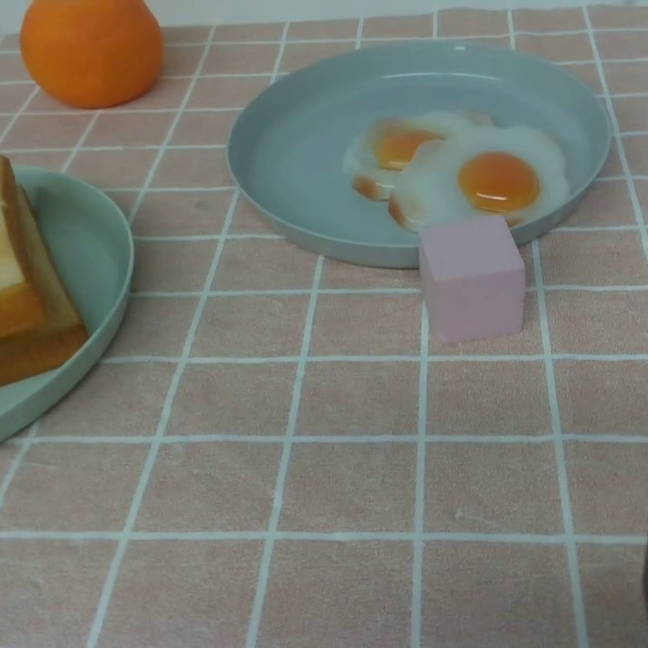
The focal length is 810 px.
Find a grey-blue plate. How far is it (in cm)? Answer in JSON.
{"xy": [297, 127], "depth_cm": 44.0}
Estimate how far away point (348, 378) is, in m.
0.313
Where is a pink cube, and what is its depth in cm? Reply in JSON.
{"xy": [472, 277], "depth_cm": 29.8}
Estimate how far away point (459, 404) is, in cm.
29.9
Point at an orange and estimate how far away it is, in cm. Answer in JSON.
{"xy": [89, 39], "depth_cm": 44.1}
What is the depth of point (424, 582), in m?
0.249
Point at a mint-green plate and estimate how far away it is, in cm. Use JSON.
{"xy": [81, 219], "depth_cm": 38.4}
